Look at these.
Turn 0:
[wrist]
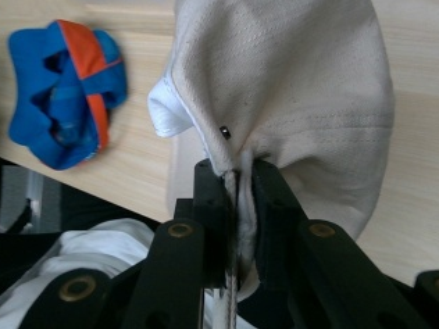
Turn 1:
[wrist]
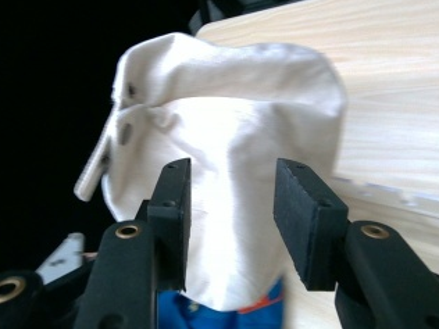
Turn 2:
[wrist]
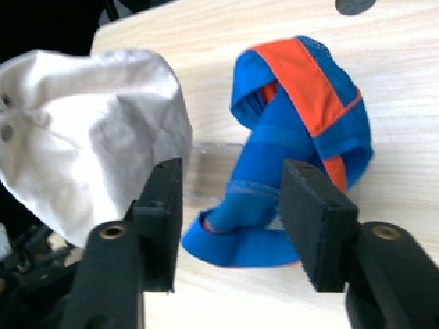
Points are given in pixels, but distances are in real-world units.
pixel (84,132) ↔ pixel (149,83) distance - 7.6 centimetres
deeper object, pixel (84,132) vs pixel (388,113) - pixel (388,113)
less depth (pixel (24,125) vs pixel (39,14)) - pixel (24,125)
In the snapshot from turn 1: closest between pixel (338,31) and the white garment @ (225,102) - the white garment @ (225,102)
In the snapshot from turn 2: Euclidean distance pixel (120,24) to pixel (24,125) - 47.6 centimetres
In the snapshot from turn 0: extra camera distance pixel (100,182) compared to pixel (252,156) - 30.3 centimetres
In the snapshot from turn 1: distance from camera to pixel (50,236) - 113.4 centimetres
